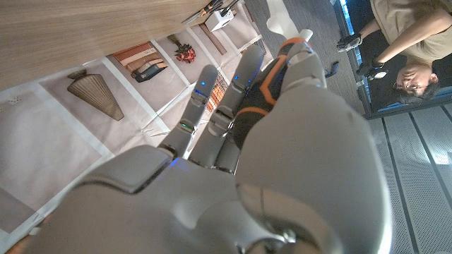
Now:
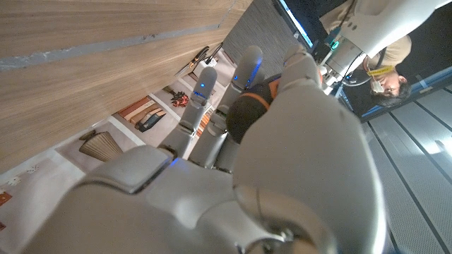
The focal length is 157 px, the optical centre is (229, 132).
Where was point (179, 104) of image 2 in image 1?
[183, 59]
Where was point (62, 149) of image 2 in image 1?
[47, 84]
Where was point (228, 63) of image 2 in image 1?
[247, 21]
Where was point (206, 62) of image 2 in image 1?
[221, 13]
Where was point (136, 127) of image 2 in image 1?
[133, 75]
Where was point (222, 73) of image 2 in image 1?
[238, 32]
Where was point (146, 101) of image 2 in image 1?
[146, 47]
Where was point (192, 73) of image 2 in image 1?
[203, 24]
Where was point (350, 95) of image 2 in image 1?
[373, 87]
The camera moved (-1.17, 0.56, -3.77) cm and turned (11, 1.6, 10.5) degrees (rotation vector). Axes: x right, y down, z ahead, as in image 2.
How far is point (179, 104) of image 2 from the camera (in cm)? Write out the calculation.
Match in image 1: (183, 59)
Lens distortion: small, but non-square pixels can throw off triangulation
Depth ≈ 66.0 cm
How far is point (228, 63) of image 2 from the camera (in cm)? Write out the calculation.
Match in image 1: (247, 21)
Lens distortion: small, but non-square pixels can throw off triangulation
Depth ≈ 104.8 cm
